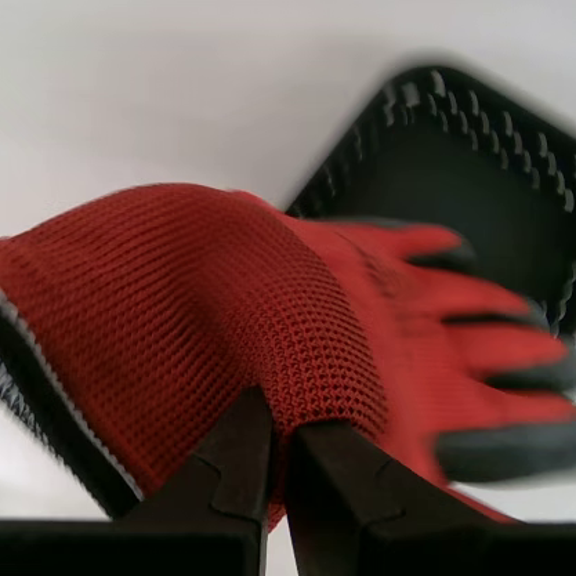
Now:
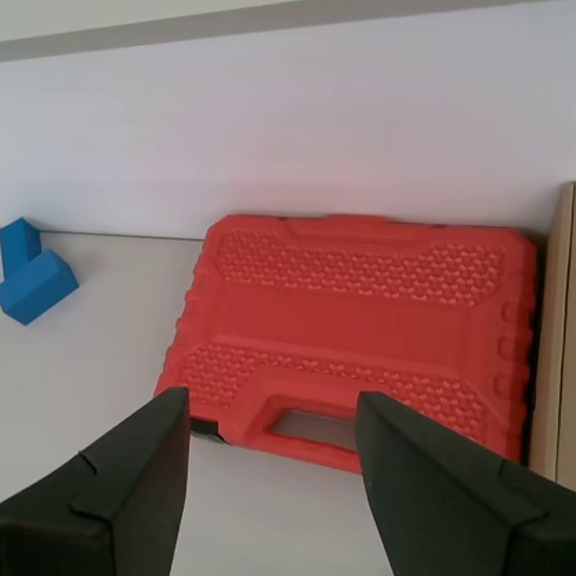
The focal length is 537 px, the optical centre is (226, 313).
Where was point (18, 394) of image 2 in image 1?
out of view
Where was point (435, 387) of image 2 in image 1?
out of view
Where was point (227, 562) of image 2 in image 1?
[155, 35]
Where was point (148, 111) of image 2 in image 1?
out of view
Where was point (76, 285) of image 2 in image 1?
out of view
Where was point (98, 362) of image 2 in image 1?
out of view
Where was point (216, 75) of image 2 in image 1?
out of view
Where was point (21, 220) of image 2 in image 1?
out of view
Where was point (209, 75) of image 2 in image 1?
out of view
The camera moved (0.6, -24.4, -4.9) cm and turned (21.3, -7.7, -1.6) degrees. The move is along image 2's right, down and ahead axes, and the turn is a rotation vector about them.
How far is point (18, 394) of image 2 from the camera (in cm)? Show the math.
Match in image 1: out of view, so can't triangulate
Depth ≈ 57.8 cm
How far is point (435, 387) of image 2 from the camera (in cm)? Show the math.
Match in image 1: out of view, so can't triangulate
Depth ≈ 37.5 cm
